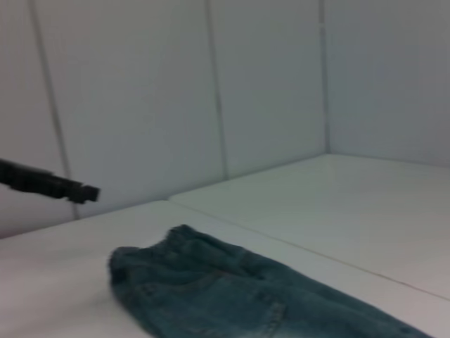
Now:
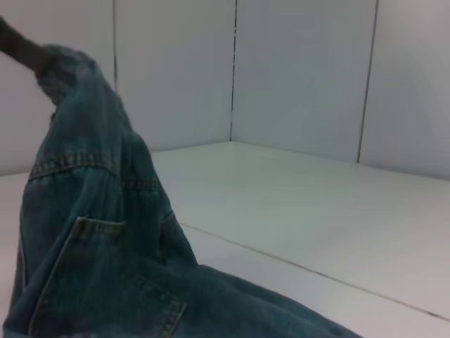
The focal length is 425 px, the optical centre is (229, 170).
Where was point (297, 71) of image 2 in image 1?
[386, 82]
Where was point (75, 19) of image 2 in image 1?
[183, 71]
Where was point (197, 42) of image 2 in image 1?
[286, 68]
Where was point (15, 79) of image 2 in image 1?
[142, 127]
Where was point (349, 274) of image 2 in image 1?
[426, 283]
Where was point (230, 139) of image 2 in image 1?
[325, 151]
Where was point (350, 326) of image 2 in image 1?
[417, 327]
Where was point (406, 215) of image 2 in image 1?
out of view
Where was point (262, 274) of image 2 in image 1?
[347, 284]
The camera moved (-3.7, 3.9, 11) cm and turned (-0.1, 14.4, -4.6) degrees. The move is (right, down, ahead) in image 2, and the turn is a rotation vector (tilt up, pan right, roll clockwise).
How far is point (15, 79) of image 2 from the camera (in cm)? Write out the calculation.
Match in image 1: (142, 127)
Lens distortion: small
Without the rotation = (142, 127) rotated by (0.1, -14.4, 4.6) degrees = (26, 110)
Shift in y = 110 - 79 = 31 px
Pixels from centre = 110 - 170 = -60 px
Depth = (focal length × move down - pixels from centre × move ahead) / shift = (425 × 3.9 - (-60) × 11) / 31 = (1657.5 - (-660)) / 31 = 2317.5 / 31 = 74.8 cm
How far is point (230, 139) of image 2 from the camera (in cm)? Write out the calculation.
Match in image 1: (325, 151)
Lens distortion: small
Without the rotation = (325, 151) rotated by (0.1, -14.4, 4.6) degrees = (218, 154)
Shift in y = 154 - 139 = 15 px
Pixels from centre = 154 - 170 = -16 px
Depth = (focal length × move down - pixels from centre × move ahead) / shift = (425 × 3.9 - (-16) × 11) / 15 = (1657.5 - (-176)) / 15 = 1833.5 / 15 = 122.2 cm
